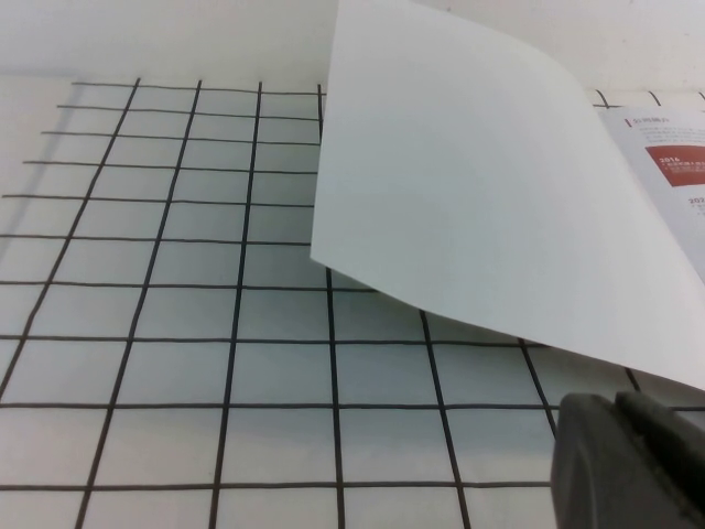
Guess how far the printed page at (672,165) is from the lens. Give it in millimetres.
475mm
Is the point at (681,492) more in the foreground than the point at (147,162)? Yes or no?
Yes
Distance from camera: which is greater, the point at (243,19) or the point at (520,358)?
The point at (243,19)
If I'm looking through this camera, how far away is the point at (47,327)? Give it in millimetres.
334mm
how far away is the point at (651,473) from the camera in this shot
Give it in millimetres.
83mm
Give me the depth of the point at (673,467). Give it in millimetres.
88mm
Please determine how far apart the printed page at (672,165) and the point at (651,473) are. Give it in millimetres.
448mm
